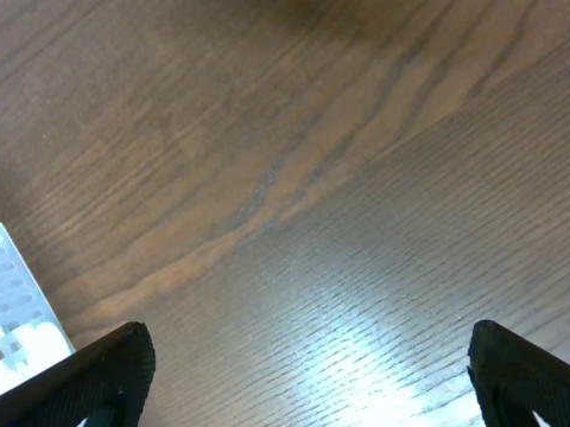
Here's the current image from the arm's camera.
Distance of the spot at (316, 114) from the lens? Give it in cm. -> 24.3
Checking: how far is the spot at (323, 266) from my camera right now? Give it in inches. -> 10.1
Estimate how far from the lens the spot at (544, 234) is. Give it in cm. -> 22.5
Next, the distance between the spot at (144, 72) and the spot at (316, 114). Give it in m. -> 0.121
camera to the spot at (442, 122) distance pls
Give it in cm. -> 22.8
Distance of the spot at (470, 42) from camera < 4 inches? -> No
